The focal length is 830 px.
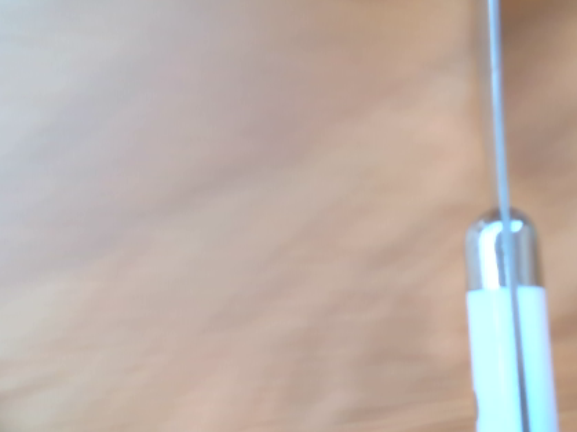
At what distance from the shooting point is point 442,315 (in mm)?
152

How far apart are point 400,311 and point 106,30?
0.074m

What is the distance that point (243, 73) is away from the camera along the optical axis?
153 mm

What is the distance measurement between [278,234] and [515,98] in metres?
0.050

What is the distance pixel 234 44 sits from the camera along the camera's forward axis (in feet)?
0.503

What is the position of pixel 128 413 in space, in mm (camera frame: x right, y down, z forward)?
(-29, 36, 155)

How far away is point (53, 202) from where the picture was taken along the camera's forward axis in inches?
6.13

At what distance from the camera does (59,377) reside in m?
0.156

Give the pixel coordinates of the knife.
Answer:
(512, 395)

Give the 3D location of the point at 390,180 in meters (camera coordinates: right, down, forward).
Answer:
(0.019, -0.006, 0.152)

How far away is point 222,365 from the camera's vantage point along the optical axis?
0.154 m

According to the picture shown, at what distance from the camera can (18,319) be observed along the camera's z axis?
6.16 inches

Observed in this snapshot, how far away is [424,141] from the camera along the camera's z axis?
15.2cm

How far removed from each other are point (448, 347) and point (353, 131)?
43 mm

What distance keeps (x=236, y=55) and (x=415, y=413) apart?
73mm
